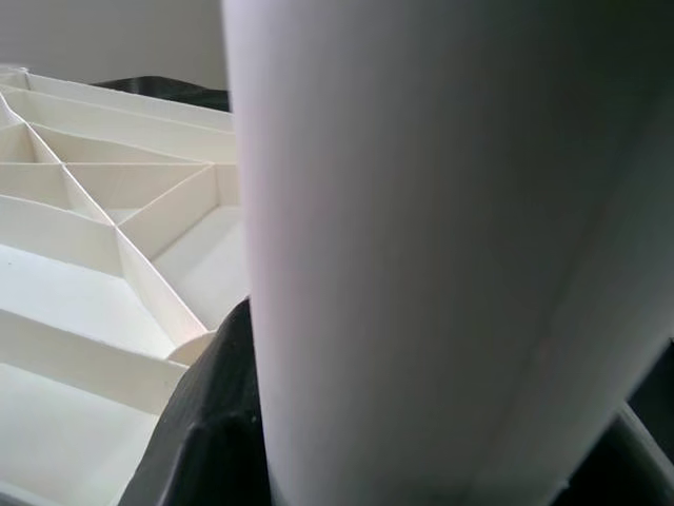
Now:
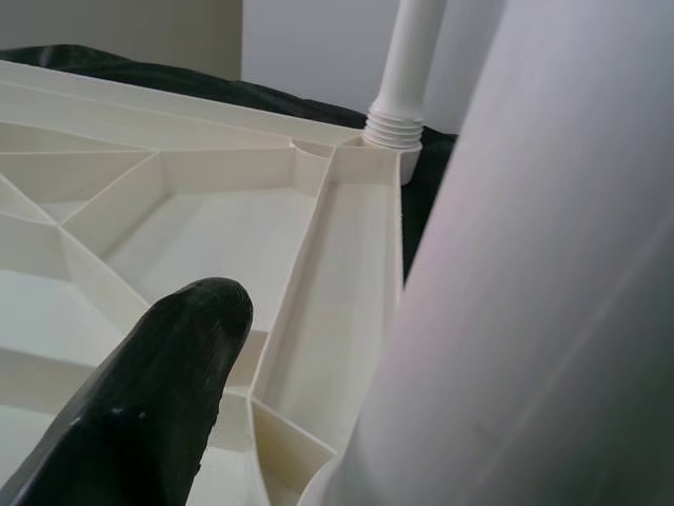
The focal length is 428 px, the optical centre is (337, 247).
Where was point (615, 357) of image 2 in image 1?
out of view
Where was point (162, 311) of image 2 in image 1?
on the gripper
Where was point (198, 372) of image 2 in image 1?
on the gripper
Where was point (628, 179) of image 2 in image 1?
out of view
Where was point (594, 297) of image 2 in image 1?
out of view
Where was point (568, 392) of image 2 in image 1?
out of view
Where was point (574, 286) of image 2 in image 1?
out of view
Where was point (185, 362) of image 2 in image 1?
on the gripper
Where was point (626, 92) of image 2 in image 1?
out of view
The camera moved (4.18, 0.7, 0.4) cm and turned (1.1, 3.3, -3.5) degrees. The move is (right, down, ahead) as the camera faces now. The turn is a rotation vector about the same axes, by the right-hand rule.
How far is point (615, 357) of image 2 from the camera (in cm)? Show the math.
In image 1: out of view, so can't triangulate
Depth by eye ~ 5.5 cm
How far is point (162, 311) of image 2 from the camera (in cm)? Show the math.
In image 1: it moves with the camera, so can't triangulate
Depth by eye ~ 8.1 cm
